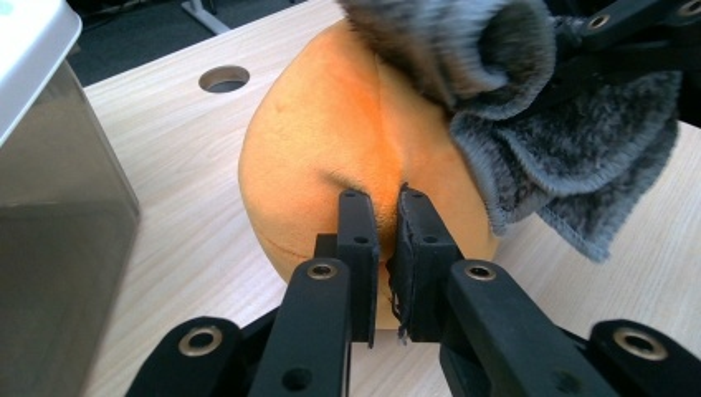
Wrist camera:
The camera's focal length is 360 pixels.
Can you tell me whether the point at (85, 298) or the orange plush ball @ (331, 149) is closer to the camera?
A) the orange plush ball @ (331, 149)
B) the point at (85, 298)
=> A
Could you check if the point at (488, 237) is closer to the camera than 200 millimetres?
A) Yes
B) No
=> A
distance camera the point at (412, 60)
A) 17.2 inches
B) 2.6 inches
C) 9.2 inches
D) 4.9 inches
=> D
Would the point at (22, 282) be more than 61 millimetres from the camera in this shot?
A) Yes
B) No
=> A
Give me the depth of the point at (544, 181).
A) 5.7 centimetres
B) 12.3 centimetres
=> B
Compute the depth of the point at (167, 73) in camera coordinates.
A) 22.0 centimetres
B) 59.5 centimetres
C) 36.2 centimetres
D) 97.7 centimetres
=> C
